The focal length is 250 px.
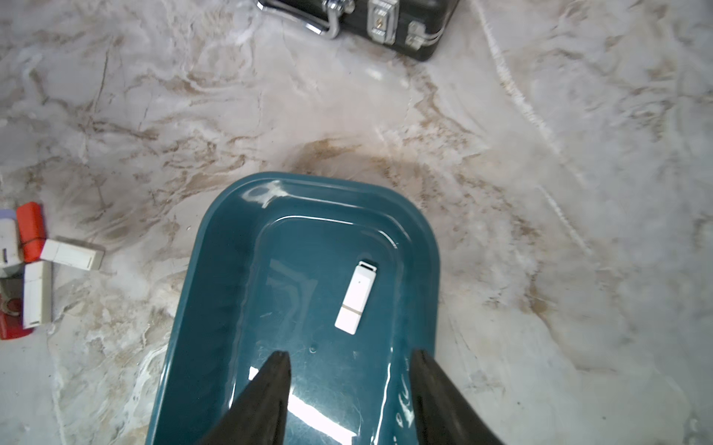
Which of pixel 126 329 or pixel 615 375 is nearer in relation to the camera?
pixel 615 375

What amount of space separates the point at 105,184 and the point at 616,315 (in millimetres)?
484

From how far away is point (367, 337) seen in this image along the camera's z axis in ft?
0.690

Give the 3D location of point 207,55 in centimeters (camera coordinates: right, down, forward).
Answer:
(-15.7, -16.8, 27.2)

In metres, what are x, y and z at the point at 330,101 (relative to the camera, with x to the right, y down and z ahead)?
(-0.022, -0.113, 0.254)

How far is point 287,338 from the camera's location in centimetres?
21.5

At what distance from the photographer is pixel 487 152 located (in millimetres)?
236

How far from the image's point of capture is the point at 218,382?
0.202 meters

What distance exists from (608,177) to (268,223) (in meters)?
0.310

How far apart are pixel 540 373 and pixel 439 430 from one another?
199mm

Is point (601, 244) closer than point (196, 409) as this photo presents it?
No

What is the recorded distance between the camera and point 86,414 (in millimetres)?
219

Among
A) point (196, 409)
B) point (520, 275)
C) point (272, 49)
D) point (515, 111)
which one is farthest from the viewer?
point (272, 49)

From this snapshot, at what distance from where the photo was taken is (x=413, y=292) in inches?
7.69

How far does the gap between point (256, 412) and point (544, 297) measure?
240 mm

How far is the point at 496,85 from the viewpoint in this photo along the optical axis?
0.246 meters

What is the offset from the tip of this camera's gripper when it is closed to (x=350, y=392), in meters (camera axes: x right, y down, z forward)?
(-0.001, 0.081, 0.110)

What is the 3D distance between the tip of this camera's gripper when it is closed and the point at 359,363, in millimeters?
128

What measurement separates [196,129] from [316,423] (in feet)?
0.920

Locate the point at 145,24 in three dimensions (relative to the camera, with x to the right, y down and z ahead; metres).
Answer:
(-0.235, -0.209, 0.284)

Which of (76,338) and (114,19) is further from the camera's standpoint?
(114,19)

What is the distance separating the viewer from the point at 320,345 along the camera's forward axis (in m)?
0.212

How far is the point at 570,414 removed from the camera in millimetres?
196

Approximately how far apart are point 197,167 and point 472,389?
1.028 feet

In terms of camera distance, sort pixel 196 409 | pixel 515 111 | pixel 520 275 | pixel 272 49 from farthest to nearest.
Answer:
pixel 272 49 > pixel 515 111 > pixel 520 275 > pixel 196 409

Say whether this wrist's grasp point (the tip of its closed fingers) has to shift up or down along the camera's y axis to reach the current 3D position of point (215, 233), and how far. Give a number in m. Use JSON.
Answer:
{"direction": "up", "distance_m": 0.043}

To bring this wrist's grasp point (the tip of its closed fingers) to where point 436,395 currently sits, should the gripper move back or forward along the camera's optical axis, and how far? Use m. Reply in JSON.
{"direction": "back", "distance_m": 0.025}
